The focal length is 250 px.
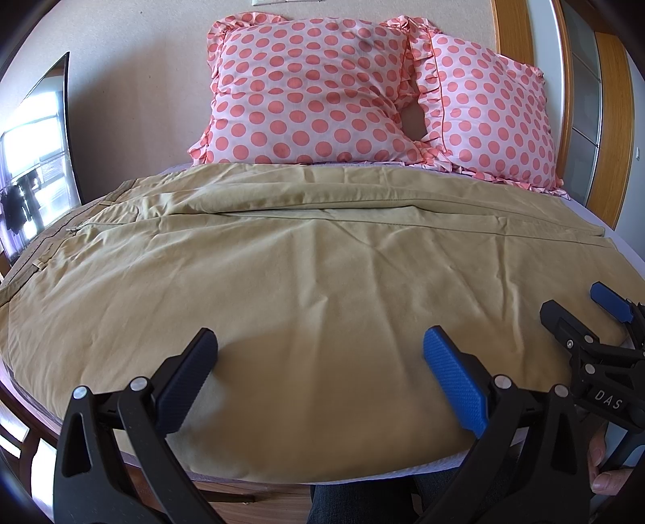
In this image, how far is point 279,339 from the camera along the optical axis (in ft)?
0.387

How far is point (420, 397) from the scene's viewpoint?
9.0 cm

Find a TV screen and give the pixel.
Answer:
[36,177]

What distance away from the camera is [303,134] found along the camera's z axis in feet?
1.266

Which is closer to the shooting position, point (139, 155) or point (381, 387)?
point (381, 387)

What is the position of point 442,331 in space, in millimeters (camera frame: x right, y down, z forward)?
(55, 31, 101)

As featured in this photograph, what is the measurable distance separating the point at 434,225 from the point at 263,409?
7.99 inches

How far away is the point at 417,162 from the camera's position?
0.439m

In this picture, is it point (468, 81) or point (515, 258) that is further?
point (468, 81)

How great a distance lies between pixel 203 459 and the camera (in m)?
0.065

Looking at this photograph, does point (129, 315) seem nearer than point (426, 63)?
Yes

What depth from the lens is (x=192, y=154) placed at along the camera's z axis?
43.3cm

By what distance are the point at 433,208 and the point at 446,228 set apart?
3.4 centimetres

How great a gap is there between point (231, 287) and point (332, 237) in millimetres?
89

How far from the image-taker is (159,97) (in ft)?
1.504

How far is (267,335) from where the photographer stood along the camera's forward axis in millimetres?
120

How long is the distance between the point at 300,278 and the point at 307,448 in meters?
0.101

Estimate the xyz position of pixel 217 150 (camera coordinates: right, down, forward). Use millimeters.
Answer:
(-190, -205, 388)
